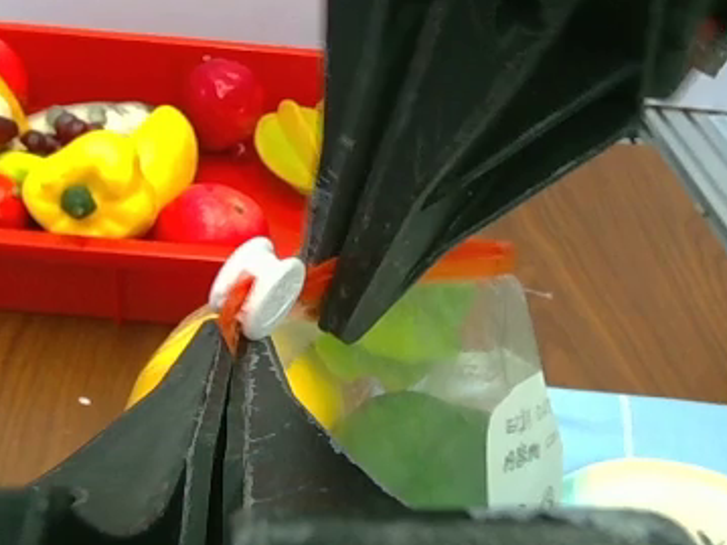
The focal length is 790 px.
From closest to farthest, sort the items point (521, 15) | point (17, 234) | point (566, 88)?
1. point (521, 15)
2. point (566, 88)
3. point (17, 234)

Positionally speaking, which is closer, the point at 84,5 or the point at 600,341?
the point at 600,341

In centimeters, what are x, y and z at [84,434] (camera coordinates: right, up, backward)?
(-16.0, -9.2, -44.4)

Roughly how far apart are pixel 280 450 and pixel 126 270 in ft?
1.327

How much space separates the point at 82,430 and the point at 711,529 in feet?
1.151

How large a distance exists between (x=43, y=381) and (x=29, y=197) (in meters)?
0.112

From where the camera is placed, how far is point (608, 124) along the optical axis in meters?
0.161

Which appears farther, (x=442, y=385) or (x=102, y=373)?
(x=102, y=373)

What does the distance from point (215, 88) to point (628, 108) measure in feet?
1.690

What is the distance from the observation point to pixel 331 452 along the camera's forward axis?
0.290 ft

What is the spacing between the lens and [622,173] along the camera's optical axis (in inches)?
29.57

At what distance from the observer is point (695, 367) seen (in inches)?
22.29

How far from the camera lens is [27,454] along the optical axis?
1.403 ft

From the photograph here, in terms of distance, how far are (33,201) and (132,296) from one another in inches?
3.37

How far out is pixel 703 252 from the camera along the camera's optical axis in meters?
0.671

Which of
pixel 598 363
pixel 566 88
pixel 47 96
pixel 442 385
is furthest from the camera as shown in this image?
pixel 47 96

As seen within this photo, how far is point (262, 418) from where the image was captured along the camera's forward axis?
0.319 ft

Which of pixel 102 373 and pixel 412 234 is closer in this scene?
pixel 412 234

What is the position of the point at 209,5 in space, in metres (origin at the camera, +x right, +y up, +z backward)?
(-0.147, 0.255, -0.726)

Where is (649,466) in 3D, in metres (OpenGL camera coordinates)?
(0.162, -0.110, -0.479)

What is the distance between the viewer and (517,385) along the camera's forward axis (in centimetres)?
22.8

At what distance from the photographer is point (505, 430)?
0.224 metres

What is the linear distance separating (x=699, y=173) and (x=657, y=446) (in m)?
0.359
